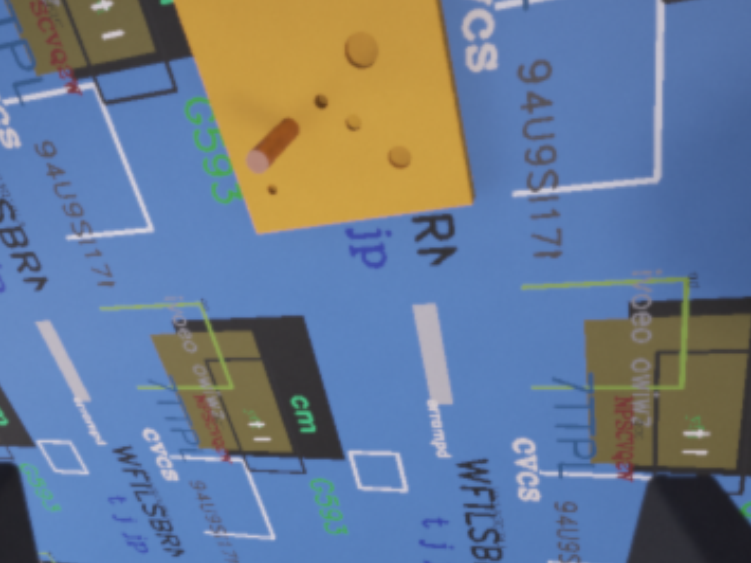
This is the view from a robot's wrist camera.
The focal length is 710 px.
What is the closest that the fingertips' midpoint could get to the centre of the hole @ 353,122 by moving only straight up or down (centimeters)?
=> around 4.4 cm
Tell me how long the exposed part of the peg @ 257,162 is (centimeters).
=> around 3.3 cm
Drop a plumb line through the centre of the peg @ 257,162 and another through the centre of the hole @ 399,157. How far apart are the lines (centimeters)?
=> around 4.3 cm
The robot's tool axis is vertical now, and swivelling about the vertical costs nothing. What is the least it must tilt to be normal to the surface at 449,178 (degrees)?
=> around 0°
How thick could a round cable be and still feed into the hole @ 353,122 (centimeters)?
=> around 0.6 cm
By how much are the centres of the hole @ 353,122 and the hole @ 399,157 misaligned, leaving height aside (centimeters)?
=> around 2.1 cm
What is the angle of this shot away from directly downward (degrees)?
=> around 34°
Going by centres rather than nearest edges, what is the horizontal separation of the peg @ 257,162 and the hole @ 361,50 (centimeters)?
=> around 4.0 cm
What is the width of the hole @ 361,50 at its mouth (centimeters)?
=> around 1.2 cm
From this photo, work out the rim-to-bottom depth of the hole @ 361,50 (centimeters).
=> around 0.4 cm
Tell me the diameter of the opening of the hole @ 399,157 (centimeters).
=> around 0.9 cm
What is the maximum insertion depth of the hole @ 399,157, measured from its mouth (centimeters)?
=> around 0.4 cm
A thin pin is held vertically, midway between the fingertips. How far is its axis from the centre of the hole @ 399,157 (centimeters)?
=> around 3.0 cm
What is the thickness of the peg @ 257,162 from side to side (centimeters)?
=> around 0.8 cm
